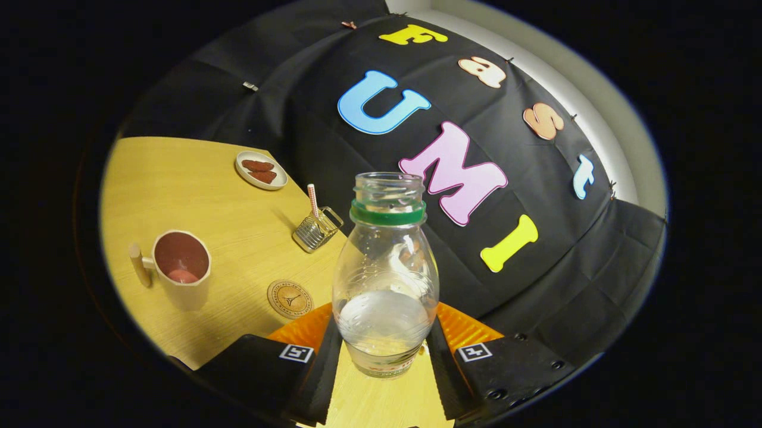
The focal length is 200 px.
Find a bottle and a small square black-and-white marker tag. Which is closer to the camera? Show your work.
Bottle: at (385, 279), depth ≈ 8.9 cm
Small square black-and-white marker tag: at (296, 352), depth ≈ 6.4 cm
Depths: 6.4 < 8.9
Answer: small square black-and-white marker tag
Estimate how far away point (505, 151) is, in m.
0.607
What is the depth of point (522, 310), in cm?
64.9
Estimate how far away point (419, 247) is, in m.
0.093
